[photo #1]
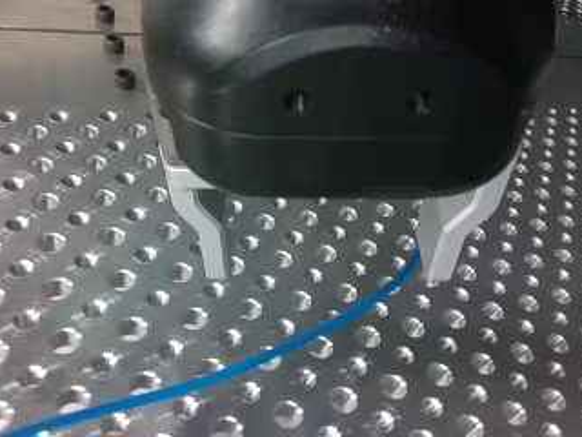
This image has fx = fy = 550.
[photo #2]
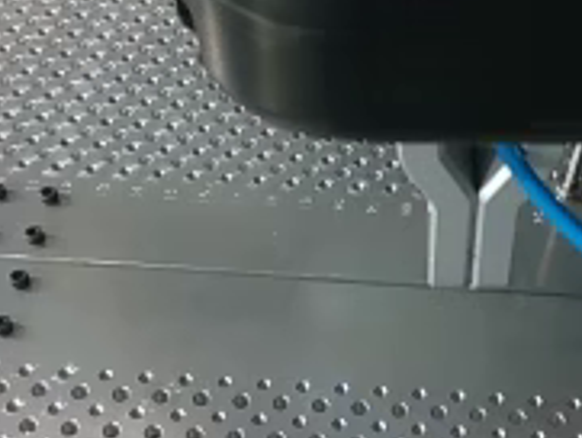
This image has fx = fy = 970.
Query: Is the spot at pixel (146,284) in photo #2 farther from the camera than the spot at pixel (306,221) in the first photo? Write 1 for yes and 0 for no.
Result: 1
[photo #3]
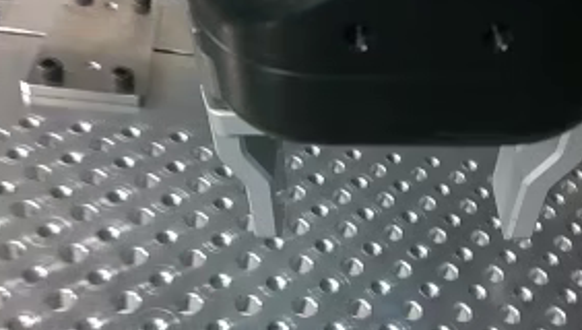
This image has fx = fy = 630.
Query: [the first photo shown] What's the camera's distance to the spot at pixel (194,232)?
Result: 212 mm
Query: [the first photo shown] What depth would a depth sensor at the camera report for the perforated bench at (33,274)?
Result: 182 mm
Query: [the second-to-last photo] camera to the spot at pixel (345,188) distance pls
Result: 589 mm
